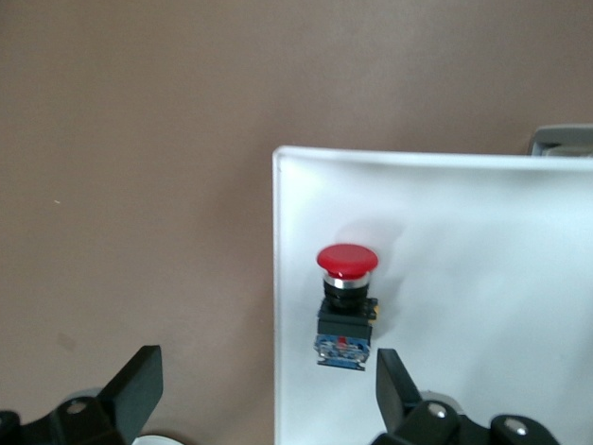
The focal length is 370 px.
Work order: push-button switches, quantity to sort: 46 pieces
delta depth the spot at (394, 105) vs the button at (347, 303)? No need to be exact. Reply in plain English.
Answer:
Something like 12 centimetres.
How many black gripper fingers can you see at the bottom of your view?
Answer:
There are two black gripper fingers.
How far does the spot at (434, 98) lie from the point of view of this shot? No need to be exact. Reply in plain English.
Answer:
35 centimetres, roughly.
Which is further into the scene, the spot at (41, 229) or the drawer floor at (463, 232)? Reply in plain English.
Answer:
The more distant is the spot at (41, 229).
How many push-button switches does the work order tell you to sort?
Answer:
46 pieces
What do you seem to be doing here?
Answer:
Picking up or placing a push button
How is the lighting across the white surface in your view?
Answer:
The white surface is brightly lit, with soft, faint shadows on it.
